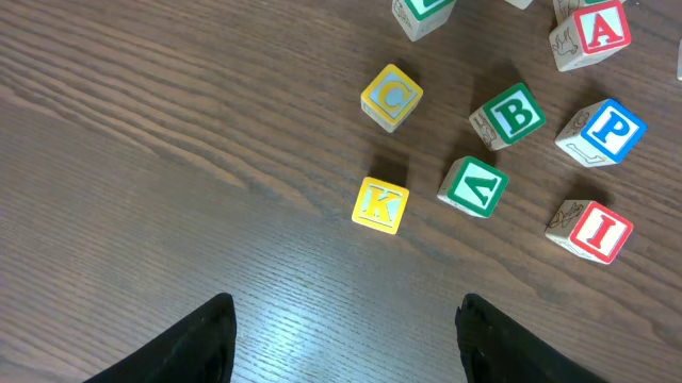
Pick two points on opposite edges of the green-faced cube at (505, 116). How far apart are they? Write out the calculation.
Real size ≈ 3.0 cm
Edges: (494, 98), (520, 138)
Size in pixels = √((520 - 494)² + (138 - 98)²) = 48 px
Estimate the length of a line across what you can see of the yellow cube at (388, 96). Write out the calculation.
Real size ≈ 3.1 cm
Edges: (372, 82), (408, 113)
Size in pixels = √((408 - 372)² + (113 - 82)²) = 48 px
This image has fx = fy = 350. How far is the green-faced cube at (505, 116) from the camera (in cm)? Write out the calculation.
Distance from the camera = focal length × real size / size in pixels = 350 × 3.0 / 48 = 21.9 cm
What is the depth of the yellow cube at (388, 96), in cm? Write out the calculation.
Distance from the camera = focal length × real size / size in pixels = 350 × 3.1 / 48 = 22.6 cm
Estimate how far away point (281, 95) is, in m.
0.256
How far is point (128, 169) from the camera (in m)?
0.263
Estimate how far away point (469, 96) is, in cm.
24.7
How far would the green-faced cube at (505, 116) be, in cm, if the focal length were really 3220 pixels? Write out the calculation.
Distance from the camera = focal length × real size / size in pixels = 3220 × 3.0 / 48 = 201.2 cm
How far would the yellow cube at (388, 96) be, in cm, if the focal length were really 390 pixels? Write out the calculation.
Distance from the camera = focal length × real size / size in pixels = 390 × 3.1 / 48 = 25.2 cm
